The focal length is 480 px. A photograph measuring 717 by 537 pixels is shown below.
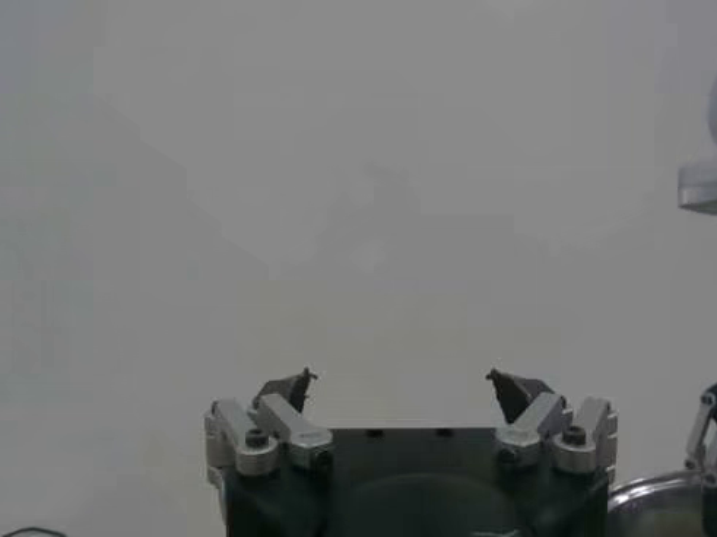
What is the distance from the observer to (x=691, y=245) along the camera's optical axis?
23.02 inches

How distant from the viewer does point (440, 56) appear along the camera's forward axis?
0.554 m

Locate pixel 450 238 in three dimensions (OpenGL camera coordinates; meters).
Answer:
(0.109, 0.035, -0.566)

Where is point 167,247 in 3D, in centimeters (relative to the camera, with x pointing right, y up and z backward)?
(-22.0, 2.4, -56.1)

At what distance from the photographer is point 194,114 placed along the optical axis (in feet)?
1.813

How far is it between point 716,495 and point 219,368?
18.83 inches

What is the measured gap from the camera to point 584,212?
1.882 ft

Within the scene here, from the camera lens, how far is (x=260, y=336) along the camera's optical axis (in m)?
0.568

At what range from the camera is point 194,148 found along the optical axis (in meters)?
0.555

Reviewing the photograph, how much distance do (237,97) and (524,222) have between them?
36.6 centimetres

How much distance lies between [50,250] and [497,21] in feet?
1.906

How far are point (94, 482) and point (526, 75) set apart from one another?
0.705 meters

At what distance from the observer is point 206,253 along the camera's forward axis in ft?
1.842

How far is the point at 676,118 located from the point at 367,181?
39.3 cm

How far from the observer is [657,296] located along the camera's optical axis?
58.5 cm

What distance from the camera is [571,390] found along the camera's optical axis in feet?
1.910

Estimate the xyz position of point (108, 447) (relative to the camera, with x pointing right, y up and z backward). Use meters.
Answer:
(-0.296, -0.212, -0.575)

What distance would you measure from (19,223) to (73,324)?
0.129 metres
